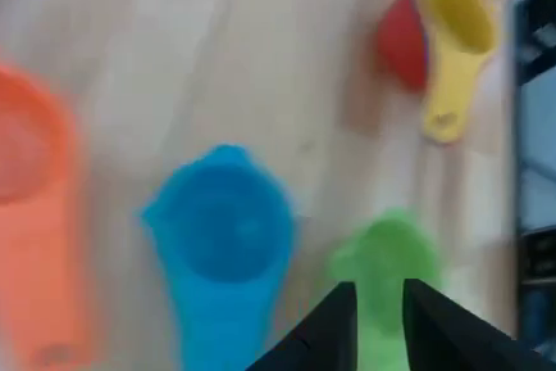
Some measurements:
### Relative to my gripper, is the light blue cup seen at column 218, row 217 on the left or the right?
left

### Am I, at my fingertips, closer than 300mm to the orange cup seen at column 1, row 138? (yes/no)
yes

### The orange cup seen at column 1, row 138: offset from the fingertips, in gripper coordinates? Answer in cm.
16.2cm left; 3.0cm up; 8.9cm forward

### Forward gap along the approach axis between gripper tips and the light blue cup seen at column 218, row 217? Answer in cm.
11.7cm

